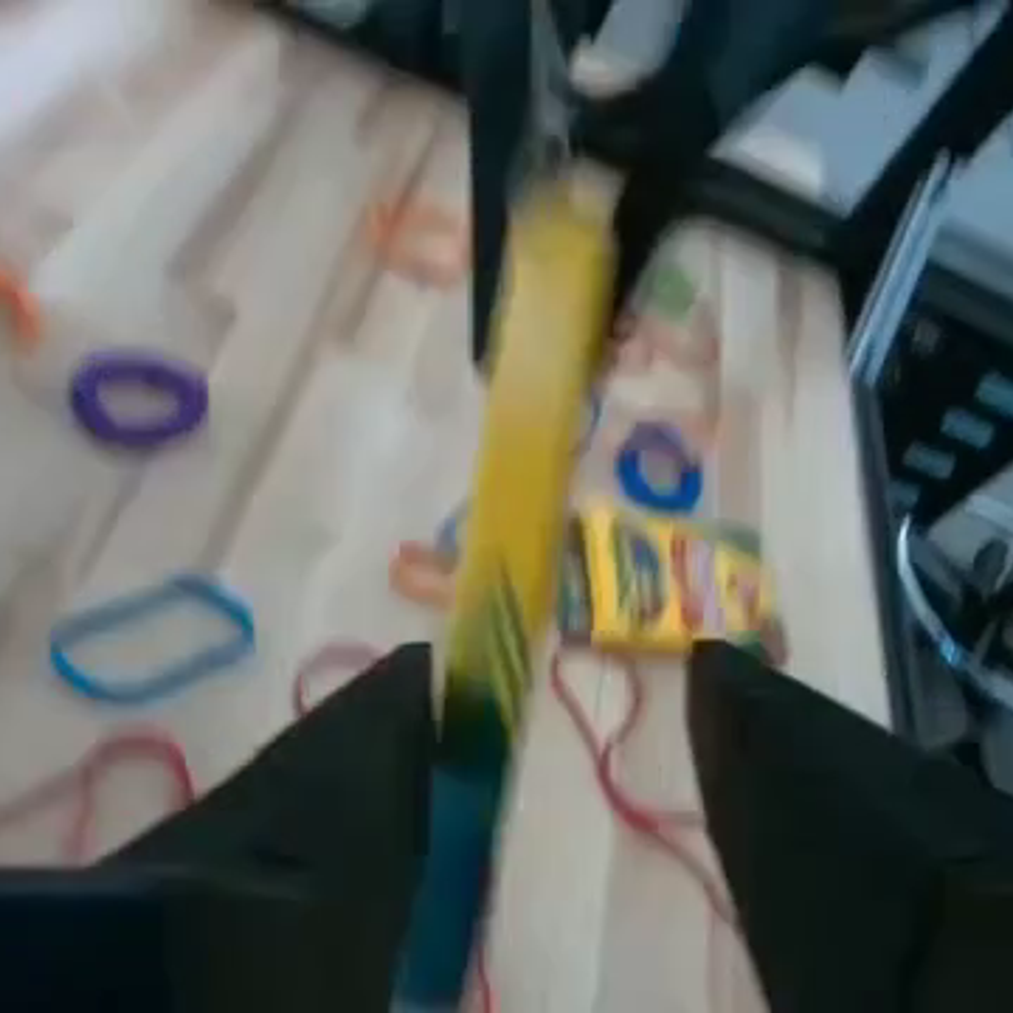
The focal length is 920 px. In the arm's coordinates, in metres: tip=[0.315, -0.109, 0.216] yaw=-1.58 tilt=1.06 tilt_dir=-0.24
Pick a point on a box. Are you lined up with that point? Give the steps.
Box: at (521, 423)
Going straight down, the gripper lands at: (251, 1009)
Error right in the picture ≈ -0.011 m (measured parallel to the ground, though from here the point appears right of the landing spot)
Error up in the picture ≈ 0.026 m
Picture right, in the arm's axes = (cos(yaw), sin(yaw)) = (cos(-1.58), sin(-1.58)) = (-0.009, -1.000)
Picture up, in the arm's axes = (-sin(yaw), cos(yaw)) = (1.000, -0.009)
Move = error right * picture right + error up * picture up = -0.011 * (-0.009, -1.000) + 0.026 * (1.000, -0.009) = (0.026, 0.011) m
New position = tip + move = (0.315, -0.109) + (0.026, 0.011) = (0.341, -0.098) m
Distance to move = sqrt(0.026^2 + 0.011^2) = 0.028 m
Lined up (within 0.02 m)? 0.028 >= 0.02, so no
